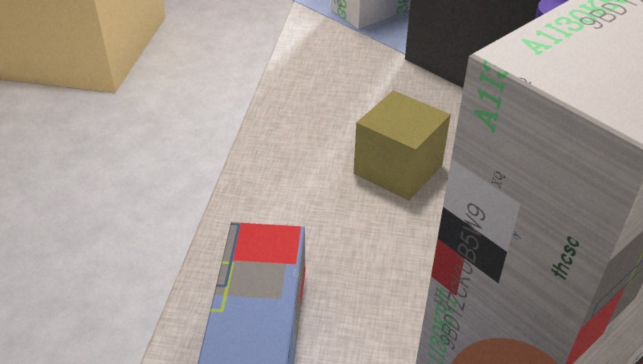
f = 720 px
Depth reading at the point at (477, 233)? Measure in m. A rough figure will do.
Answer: Estimated at 0.23 m.
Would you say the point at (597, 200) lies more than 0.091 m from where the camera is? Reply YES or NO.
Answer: YES.
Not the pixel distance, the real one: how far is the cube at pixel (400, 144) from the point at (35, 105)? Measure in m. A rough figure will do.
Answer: About 1.69 m, straight-line.
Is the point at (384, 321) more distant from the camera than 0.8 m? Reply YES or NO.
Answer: NO.
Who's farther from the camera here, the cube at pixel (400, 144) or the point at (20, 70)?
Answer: The point at (20, 70) is further.
